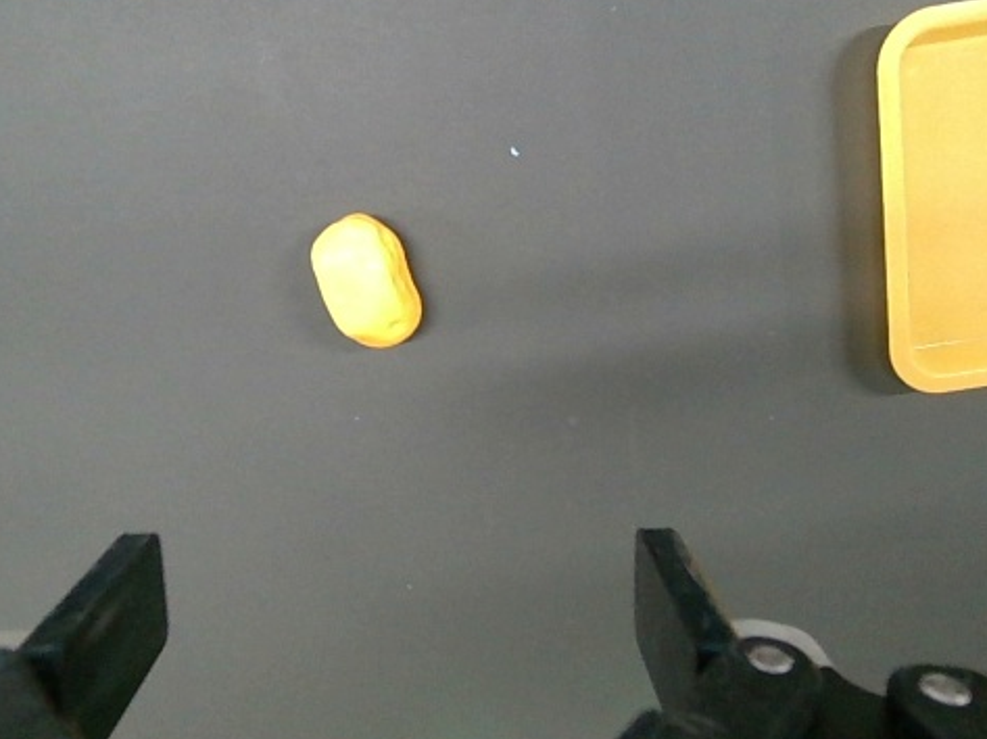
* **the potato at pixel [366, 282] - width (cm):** 6.4
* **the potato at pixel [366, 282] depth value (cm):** 52.6
